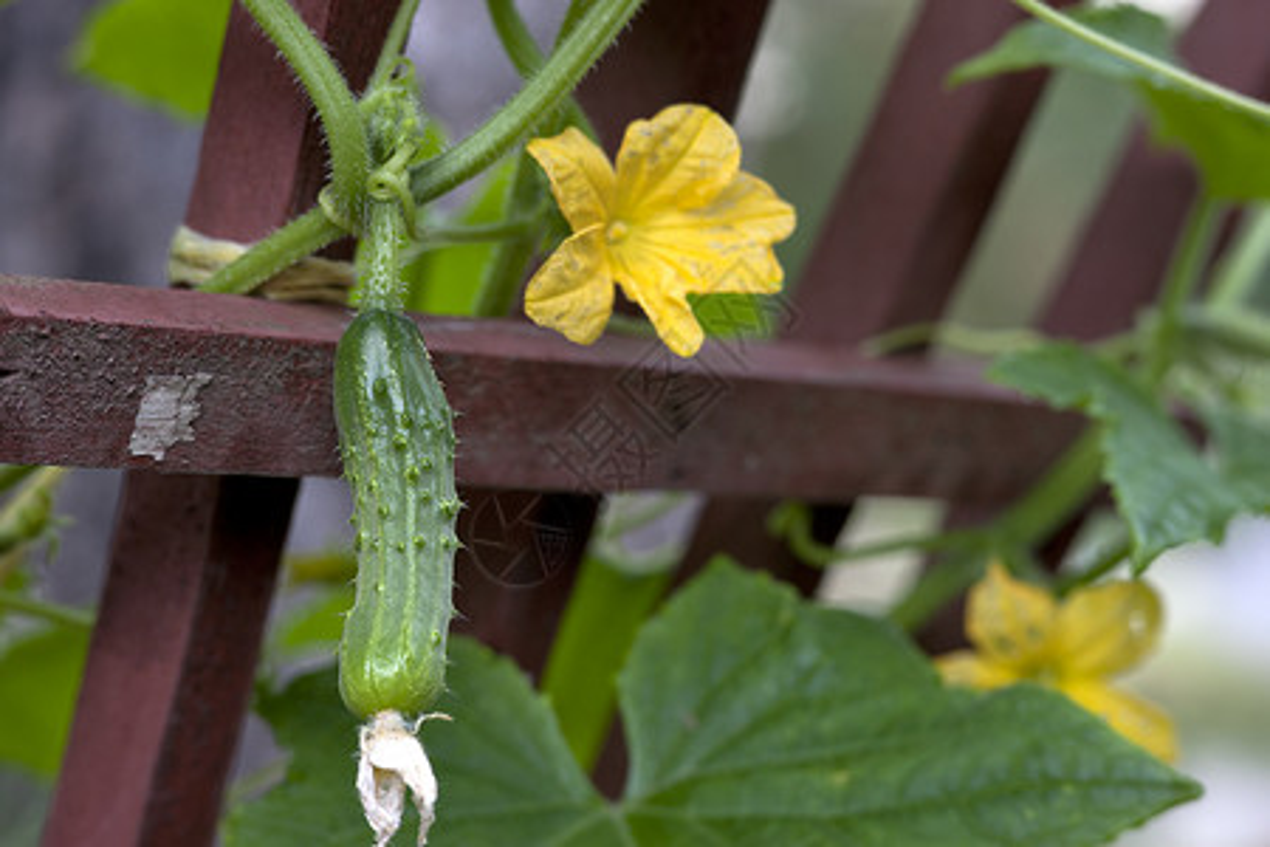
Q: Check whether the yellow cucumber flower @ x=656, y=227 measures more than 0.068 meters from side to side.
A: No.
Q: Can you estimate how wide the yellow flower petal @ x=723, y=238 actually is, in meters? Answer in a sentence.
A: My estimate is 0.016 meters.
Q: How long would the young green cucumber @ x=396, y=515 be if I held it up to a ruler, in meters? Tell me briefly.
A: 0.059 meters end to end.
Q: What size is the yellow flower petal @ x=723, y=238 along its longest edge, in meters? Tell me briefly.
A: 0.027 meters end to end.
